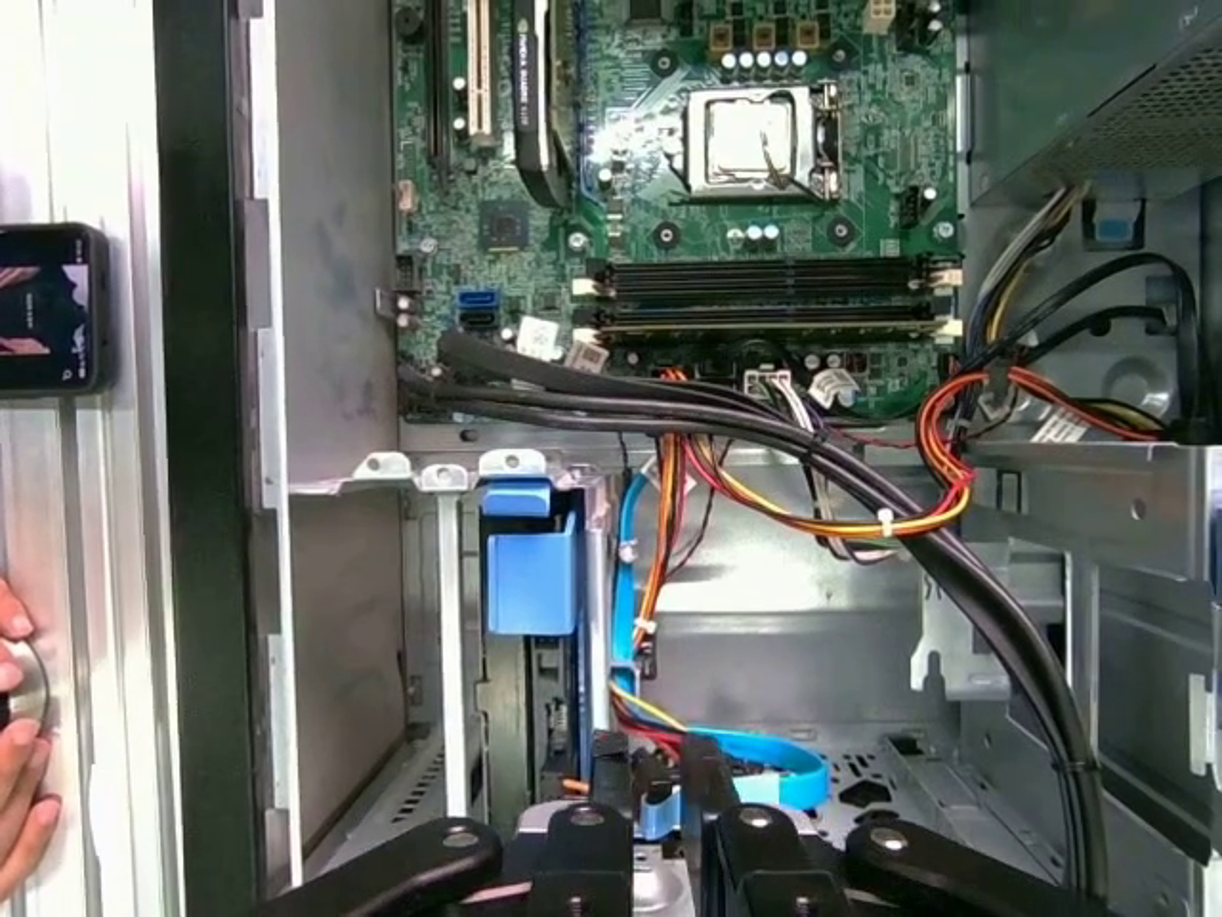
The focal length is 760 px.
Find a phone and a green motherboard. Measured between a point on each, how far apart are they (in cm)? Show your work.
Phone: pixel (52, 266), depth ≈ 34.7 cm
Green motherboard: pixel (739, 138), depth ≈ 31.7 cm
Offset in the image plane ≈ 31.7 cm
Depth offset = 34.7 - 31.7 = 3.0 cm
Total distance = √(offset in the image plane² + depth offset²) = √(31.7² + 3.0²) = 31.8 cm
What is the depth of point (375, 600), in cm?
31.2
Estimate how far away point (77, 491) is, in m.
0.364
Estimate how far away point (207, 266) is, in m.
0.179
